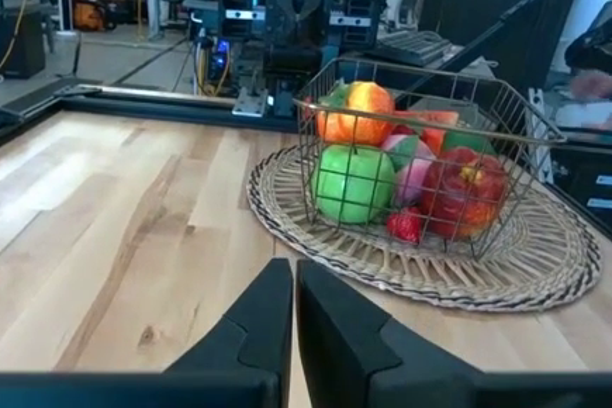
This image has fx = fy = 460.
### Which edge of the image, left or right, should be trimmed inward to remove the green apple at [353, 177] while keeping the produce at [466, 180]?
left

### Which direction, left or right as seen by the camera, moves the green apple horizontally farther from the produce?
left

